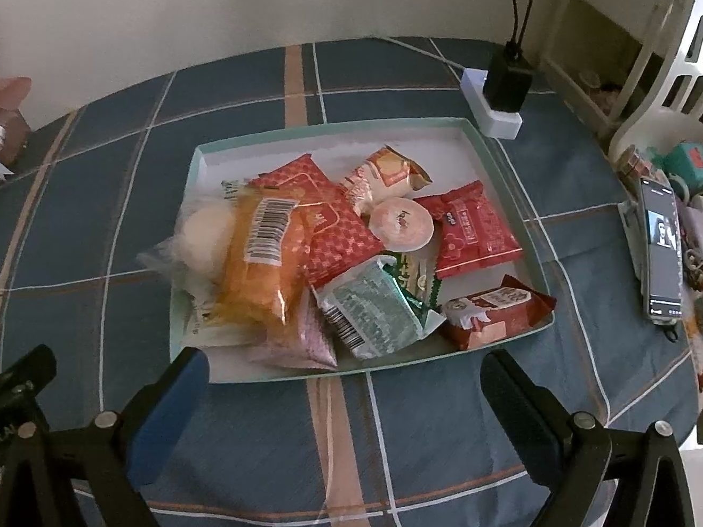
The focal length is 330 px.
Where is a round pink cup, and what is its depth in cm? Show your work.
Location: (400, 225)
Edge pixels: (383, 201), (421, 248)
Size in the image = √((421 - 383)² + (248 - 201)²) = 60 px
True size ≈ 4.7 cm
Depth = focal length × true size / size in the image = 330 × 4.7 / 60 = 25.9 cm
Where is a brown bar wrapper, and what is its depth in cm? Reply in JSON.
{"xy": [496, 305], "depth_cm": 20.7}
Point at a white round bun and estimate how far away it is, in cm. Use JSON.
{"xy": [206, 233], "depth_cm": 21.6}
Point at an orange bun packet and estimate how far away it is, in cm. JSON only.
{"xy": [259, 268], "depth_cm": 18.2}
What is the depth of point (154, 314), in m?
0.250
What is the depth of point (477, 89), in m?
0.350
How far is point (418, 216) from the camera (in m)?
0.244
